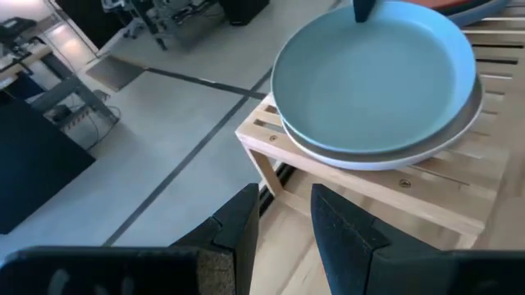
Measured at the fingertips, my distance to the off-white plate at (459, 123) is 185 mm.
